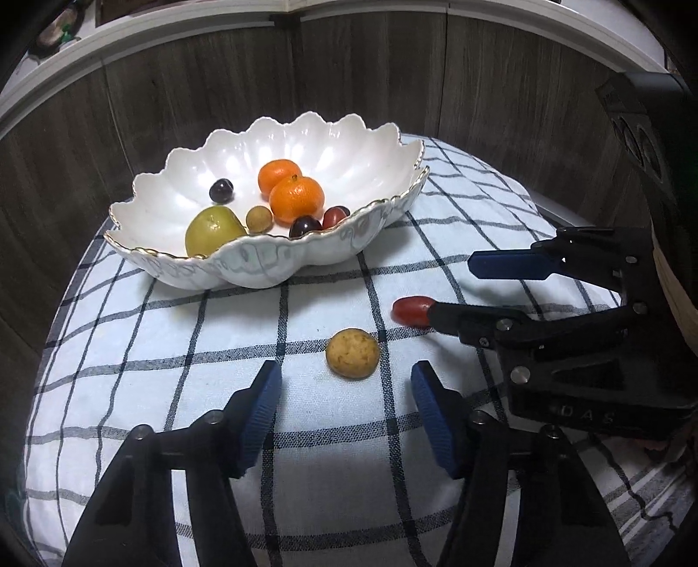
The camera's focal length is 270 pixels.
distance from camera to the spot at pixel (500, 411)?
4.7 inches from the camera.
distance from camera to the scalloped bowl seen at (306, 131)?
11.3 inches from the camera.
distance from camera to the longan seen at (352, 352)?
5.0 inches from the camera.
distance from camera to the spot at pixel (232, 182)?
10.9 inches from the camera.
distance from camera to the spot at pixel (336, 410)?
5.1 inches from the camera.
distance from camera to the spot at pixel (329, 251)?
5.7 inches from the camera.
